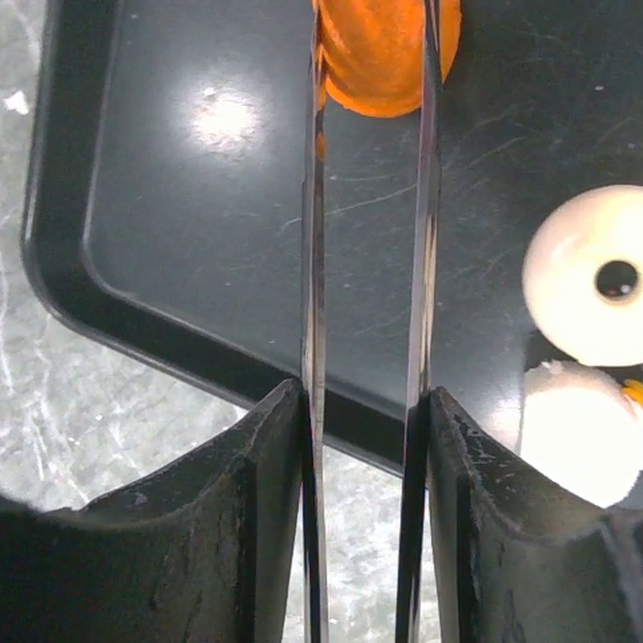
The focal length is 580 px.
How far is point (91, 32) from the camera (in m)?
0.25
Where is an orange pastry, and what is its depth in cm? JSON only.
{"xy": [371, 27], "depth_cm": 14.8}
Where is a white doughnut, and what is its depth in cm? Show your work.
Position in the image: (628, 224)
Edge pixels: (620, 185), (620, 365)
Size in the image = 365 - 185 = 180 px
Actual size ≈ 6.7 cm
Depth = focal length · actual size / size in the image = 580 · 6.7 / 180 = 21.6 cm
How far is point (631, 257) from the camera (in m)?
0.21
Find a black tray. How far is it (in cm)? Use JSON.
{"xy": [604, 94], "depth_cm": 22.0}
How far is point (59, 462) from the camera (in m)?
0.34
